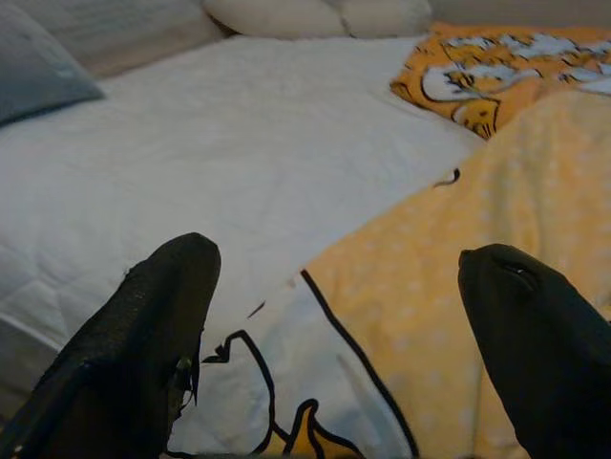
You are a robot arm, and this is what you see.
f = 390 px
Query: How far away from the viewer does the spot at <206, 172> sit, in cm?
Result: roughly 54.9 cm
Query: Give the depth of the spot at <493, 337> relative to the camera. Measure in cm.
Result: roughly 8.7 cm
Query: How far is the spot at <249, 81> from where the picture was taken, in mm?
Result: roughly 903 mm
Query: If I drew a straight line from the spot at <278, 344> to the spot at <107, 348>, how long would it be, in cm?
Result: roughly 26.7 cm
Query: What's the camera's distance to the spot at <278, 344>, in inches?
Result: roughly 12.4 in
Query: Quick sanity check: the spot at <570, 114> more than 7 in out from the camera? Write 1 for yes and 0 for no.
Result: 1
